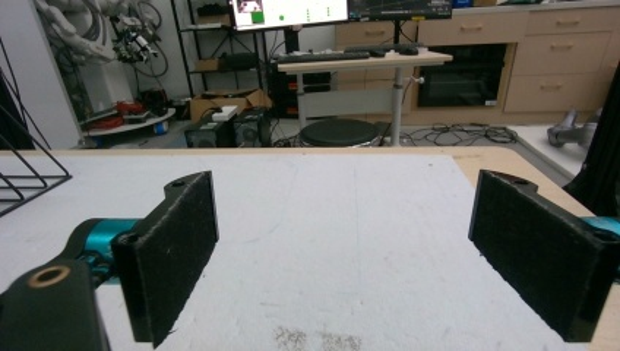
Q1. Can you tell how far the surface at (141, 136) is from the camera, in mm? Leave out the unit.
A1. 2755

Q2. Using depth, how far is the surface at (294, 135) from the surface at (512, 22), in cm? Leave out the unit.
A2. 171.2

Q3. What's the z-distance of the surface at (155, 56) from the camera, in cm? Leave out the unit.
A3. 275.3

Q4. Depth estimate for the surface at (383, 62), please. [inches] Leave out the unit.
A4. 56.1

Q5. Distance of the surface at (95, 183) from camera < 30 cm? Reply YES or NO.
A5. NO

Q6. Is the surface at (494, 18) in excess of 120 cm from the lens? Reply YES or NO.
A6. YES

